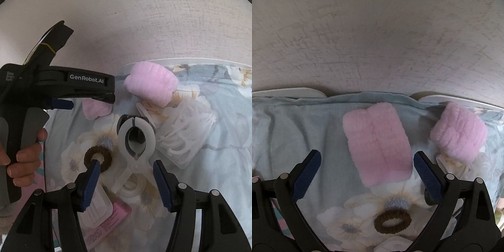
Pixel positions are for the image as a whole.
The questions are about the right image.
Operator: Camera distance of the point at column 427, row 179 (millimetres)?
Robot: 81 mm
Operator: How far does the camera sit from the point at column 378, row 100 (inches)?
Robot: 5.5 in
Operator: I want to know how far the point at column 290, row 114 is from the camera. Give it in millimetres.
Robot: 134 mm
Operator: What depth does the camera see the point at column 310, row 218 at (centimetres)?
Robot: 11.7 cm
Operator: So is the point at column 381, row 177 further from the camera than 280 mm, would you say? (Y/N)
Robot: N
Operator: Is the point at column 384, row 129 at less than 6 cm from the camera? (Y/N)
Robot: N
